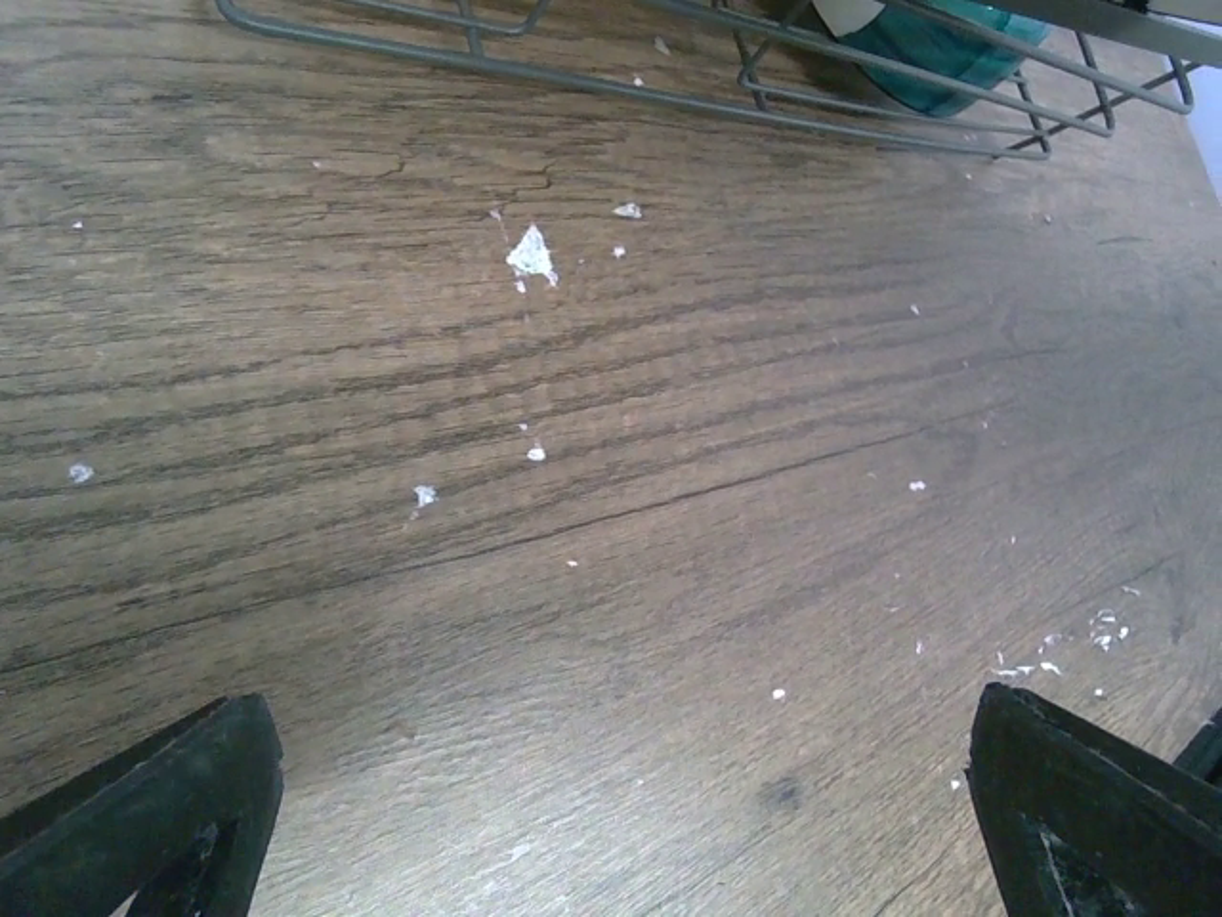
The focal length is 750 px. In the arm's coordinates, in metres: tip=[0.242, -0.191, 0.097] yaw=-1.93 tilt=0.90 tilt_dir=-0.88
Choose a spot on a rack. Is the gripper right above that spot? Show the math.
Rack: at (774, 71)
Spot straight below the gripper: (414, 726)
Gap right in the image: about 0.126 m
Gap up in the image: about 0.245 m
Image right, in the arm's axes = (cos(yaw), sin(yaw)) = (cos(-1.93), sin(-1.93)) = (-0.352, -0.936)
Image up, in the arm's axes = (-sin(yaw), cos(yaw)) = (0.936, -0.352)
Move = gap right * image right + gap up * image up = 0.126 * (-0.352, -0.936) + 0.245 * (0.936, -0.352) = (0.185, -0.204) m
Goal = tip + move = (0.242, -0.191) + (0.185, -0.204) = (0.427, -0.395) m
Distance to move = sqrt(0.185^2 + (-0.204)^2) = 0.275 m
Lined up (within 0.02 m)? 0.275 >= 0.02, so no
